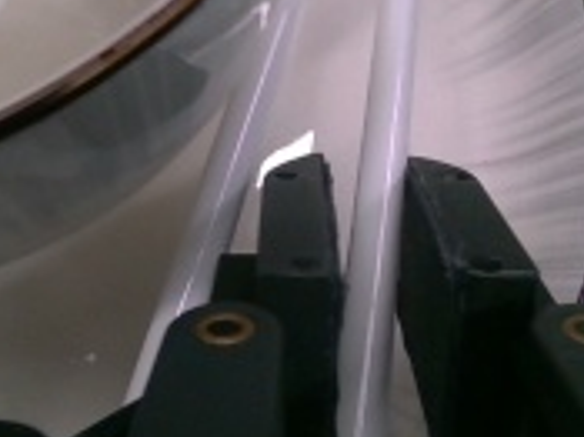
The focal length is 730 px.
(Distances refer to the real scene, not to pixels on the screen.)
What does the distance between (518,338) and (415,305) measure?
0.048 ft

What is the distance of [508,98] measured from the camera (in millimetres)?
128

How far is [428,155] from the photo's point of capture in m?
0.132

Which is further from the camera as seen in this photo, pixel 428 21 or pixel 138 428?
pixel 428 21

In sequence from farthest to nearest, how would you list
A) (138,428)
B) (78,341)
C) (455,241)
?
(78,341) > (455,241) > (138,428)

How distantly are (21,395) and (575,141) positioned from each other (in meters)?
0.100

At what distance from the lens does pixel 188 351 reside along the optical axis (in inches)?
2.66

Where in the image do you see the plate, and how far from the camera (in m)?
[535,108], 0.123 m

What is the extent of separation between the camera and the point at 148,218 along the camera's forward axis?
0.134 metres

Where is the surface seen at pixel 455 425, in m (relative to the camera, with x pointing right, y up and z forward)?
(0.017, -0.022, 0.076)

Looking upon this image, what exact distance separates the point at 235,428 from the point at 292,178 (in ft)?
0.147

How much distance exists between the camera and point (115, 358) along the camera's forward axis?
4.92 inches

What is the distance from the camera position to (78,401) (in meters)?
0.122

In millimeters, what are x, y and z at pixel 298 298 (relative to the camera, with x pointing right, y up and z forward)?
(1, -8, 76)

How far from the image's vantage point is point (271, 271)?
0.249 feet

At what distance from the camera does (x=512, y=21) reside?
0.427ft

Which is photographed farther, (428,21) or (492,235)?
(428,21)

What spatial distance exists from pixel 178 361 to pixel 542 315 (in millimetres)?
36
